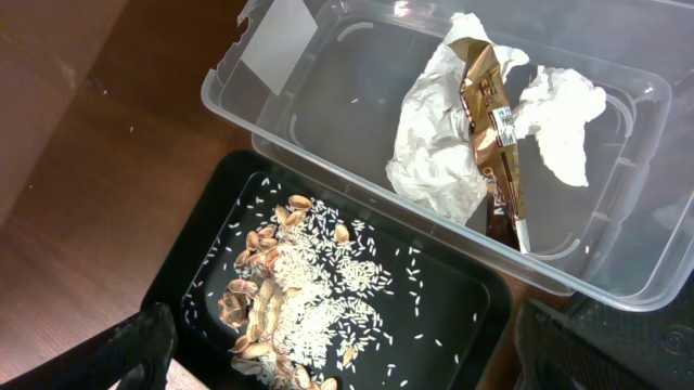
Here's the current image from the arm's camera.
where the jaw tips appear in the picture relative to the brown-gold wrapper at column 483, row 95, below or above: Below
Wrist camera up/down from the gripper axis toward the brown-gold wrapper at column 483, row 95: Up
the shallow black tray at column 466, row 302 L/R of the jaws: Right
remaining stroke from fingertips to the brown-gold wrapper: 8 inches
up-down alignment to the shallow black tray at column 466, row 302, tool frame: Down by 5 inches
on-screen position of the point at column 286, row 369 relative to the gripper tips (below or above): Below
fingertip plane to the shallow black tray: 6 inches
